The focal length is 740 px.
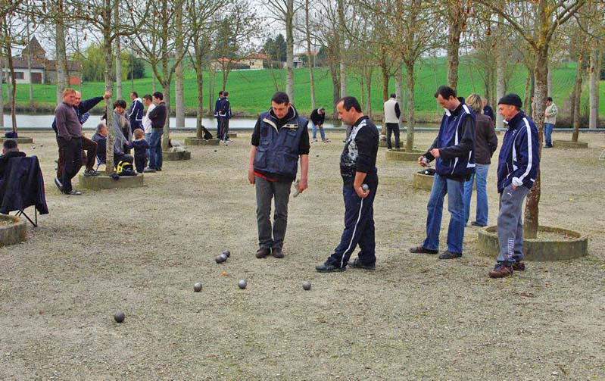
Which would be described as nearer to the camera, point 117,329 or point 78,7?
point 117,329

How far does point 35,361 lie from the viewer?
17.3ft

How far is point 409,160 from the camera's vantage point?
66.8ft

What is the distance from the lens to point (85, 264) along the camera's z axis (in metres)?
8.26

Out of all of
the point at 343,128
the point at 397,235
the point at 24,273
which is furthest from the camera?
the point at 343,128

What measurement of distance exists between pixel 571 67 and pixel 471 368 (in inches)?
3105

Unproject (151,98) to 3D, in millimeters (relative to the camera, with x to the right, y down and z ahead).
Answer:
(-3751, -2281, 18297)

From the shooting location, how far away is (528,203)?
28.8ft

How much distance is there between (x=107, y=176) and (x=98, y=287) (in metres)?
7.49

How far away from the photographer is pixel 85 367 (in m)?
5.17

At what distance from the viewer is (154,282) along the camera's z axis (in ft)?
24.6

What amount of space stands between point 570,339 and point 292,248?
4059 millimetres

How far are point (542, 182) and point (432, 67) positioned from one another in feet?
79.6

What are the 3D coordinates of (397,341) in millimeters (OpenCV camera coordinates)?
(742, 1182, 5766)

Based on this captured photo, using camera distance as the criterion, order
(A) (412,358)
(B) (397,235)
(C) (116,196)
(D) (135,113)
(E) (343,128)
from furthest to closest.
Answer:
(E) (343,128) > (D) (135,113) > (C) (116,196) > (B) (397,235) > (A) (412,358)

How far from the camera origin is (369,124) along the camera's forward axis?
25.5ft

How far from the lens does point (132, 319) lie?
6293 mm

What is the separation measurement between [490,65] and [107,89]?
3223 centimetres

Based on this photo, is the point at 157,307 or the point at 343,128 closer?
the point at 157,307

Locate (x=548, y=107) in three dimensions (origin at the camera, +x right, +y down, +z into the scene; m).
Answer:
(8.83, -2.99, 26.38)

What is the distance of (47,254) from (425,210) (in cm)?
614

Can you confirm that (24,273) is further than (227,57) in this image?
No

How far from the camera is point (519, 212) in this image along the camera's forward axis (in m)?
7.79
